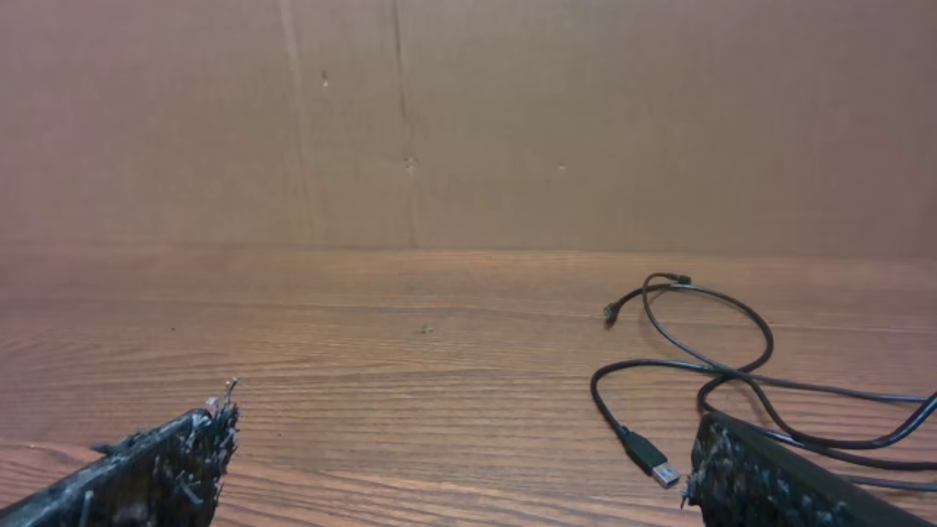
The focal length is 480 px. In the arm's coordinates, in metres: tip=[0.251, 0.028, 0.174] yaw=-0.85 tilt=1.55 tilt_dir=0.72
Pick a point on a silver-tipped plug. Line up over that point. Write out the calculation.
Silver-tipped plug: pixel (659, 472)
Going straight down, the gripper lands: below the image
Offset right in the image ≈ 0.115 m
Offset up in the image ≈ 0.144 m
Image right, in the arm's axes = (cos(yaw), sin(yaw)) = (cos(-0.85), sin(-0.85)) = (0.660, -0.751)
Image up, in the arm's axes = (-sin(yaw), cos(yaw)) = (0.751, 0.660)
Move = offset right * image right + offset up * image up = 0.115 * (0.660, -0.751) + 0.144 * (0.751, 0.660) = (0.184, 0.009) m
New position = tip + move = (0.251, 0.028) + (0.184, 0.009) = (0.435, 0.037) m
Length of the move = sqrt(0.184^2 + 0.009^2) = 0.184 m
Already lined up (within 0.02 m)? 0.184 >= 0.02, so no
